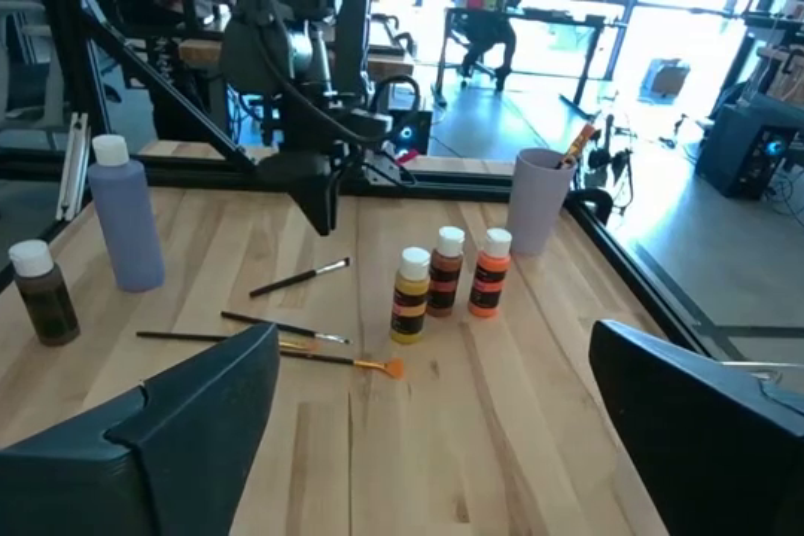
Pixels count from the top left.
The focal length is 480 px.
Q: Suppose a tracker confused the two and placed the small brown bottle at (37, 277) at the purple cup's location. In the image, is its error toward the left or right?
A: right
Q: Numbering them 1 and 2 from the right in this photo, which gets number 1, the tall purple bottle at (116, 173) or the purple cup?
A: the purple cup
Q: If you read the photo like a line of English text, does the small brown bottle at (37, 277) come after or before the middle?
A: before
Q: If this photo were flipped upside down, would the purple cup appear above the small brown bottle at (37, 277)?
A: no
Q: Suppose a sound pulse were emitted from the camera. Which would it hit later, the small brown bottle at (37, 277) or the purple cup?
A: the purple cup
